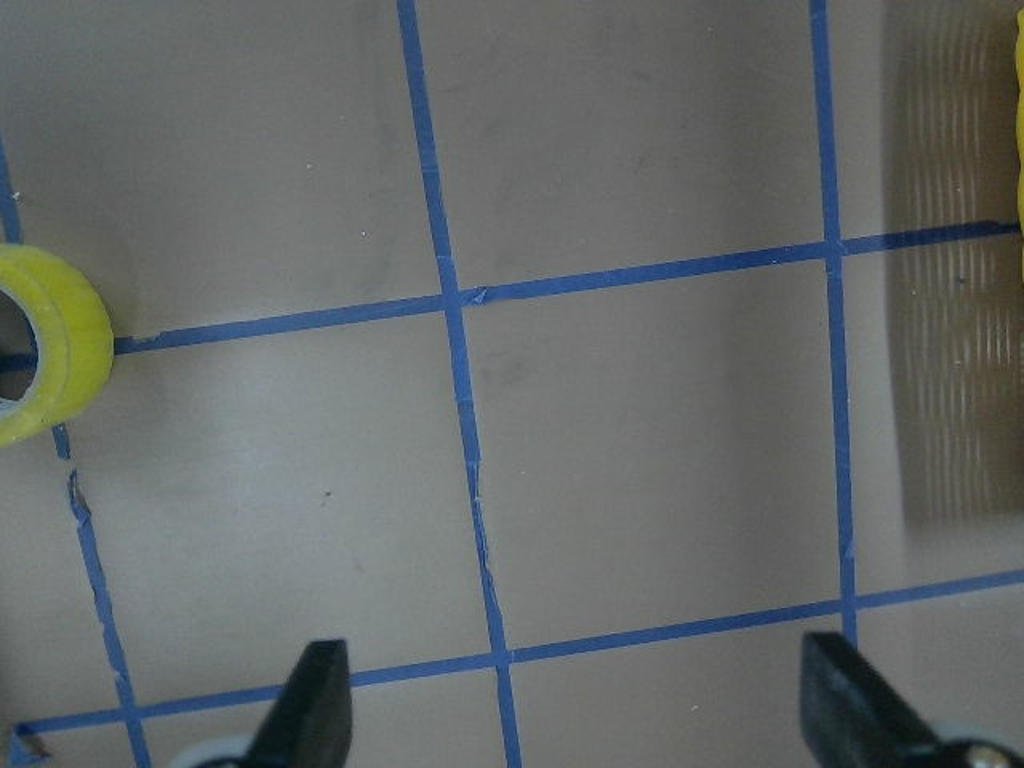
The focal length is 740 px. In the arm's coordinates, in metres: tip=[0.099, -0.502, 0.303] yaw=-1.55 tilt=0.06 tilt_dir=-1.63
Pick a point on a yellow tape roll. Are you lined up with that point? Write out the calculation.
Yellow tape roll: at (66, 312)
Spot straight below the gripper: (505, 420)
Gap right in the image: about -0.238 m
Gap up in the image: about 0.074 m
Image right, in the arm's axes = (cos(yaw), sin(yaw)) = (cos(-1.55), sin(-1.55)) = (0.021, -1.000)
Image up, in the arm's axes = (-sin(yaw), cos(yaw)) = (1.000, 0.021)
Move = gap right * image right + gap up * image up = -0.238 * (0.021, -1.000) + 0.074 * (1.000, 0.021) = (0.069, 0.240) m
Goal = tip + move = (0.099, -0.502) + (0.069, 0.240) = (0.168, -0.262) m
Length of the move = sqrt(0.069^2 + 0.240^2) = 0.250 m
Lined up (within 0.02 m)? 0.250 >= 0.02, so no
